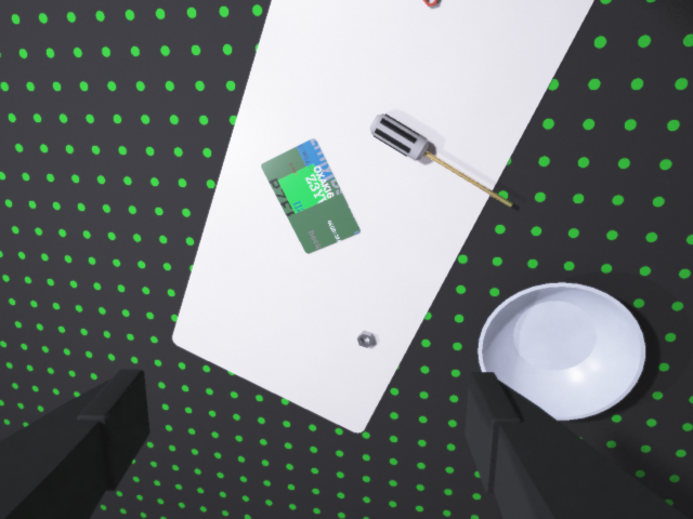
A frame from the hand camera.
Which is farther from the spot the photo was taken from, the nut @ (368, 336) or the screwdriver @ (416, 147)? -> nut
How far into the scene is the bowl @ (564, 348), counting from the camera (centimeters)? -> 45
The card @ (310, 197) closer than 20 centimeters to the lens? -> No
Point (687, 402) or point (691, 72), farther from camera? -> point (687, 402)
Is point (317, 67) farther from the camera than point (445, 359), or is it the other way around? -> point (445, 359)
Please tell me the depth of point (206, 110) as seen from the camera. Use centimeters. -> 45
